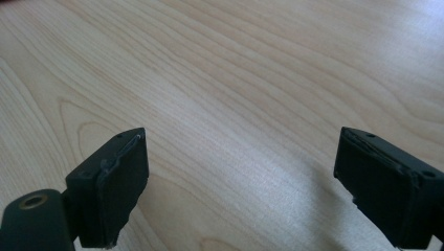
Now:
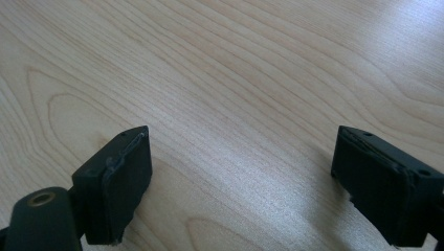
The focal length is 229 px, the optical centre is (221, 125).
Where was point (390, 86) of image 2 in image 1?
[396, 105]
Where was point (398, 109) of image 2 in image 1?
[404, 129]
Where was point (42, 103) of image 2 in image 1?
[73, 131]
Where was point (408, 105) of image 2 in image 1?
[415, 125]
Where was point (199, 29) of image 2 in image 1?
[209, 55]
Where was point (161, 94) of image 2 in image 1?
[176, 121]
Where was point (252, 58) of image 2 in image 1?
[260, 81]
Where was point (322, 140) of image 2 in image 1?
[326, 162]
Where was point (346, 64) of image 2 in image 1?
[351, 84]
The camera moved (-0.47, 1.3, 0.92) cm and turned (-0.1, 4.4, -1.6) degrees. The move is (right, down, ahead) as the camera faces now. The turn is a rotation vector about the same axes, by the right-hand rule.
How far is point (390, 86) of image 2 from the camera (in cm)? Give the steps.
Match in image 1: (396, 105)
Lens distortion: small
With the camera's turn undone = (396, 105) rotated by (0.1, -4.4, 1.6) degrees = (370, 110)
Shift in y = 110 - 86 = 24 px
Pixels from centre = 110 - 125 = -15 px
Depth = (focal length × move down - pixels from centre × move ahead) / shift = (229 × 1.3 - (-15) × 0.92) / 24 = (297.7 - (-13.8)) / 24 = 311.5 / 24 = 13.0 cm
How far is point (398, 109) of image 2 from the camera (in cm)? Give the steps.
Match in image 1: (404, 129)
Lens distortion: small
With the camera's turn undone = (404, 129) rotated by (0.1, -4.4, 1.6) degrees = (377, 133)
Shift in y = 133 - 109 = 24 px
Pixels from centre = 133 - 125 = 8 px
Depth = (focal length × move down - pixels from centre × move ahead) / shift = (229 × 1.3 - 8 × 0.92) / 24 = (297.7 - 7.36) / 24 = 290.34 / 24 = 12.1 cm
